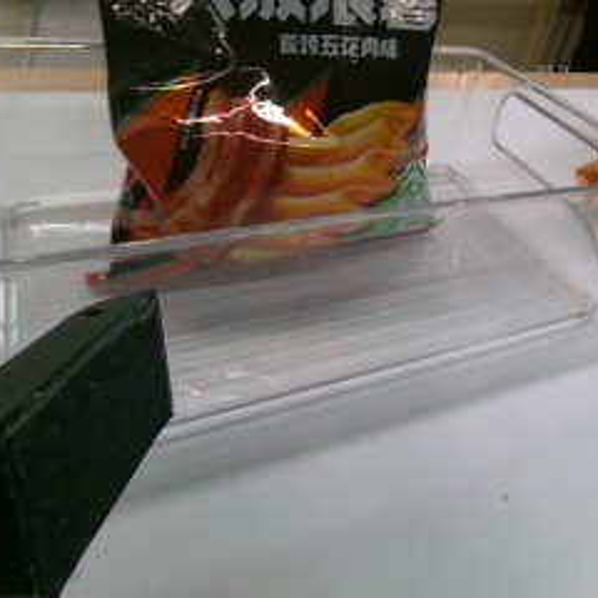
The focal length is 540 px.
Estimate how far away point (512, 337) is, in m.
0.253
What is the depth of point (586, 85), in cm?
62.3
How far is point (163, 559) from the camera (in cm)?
16.0
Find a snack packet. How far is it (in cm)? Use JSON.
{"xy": [267, 90], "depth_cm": 22.1}
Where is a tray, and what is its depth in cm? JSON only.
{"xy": [295, 325], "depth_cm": 23.8}
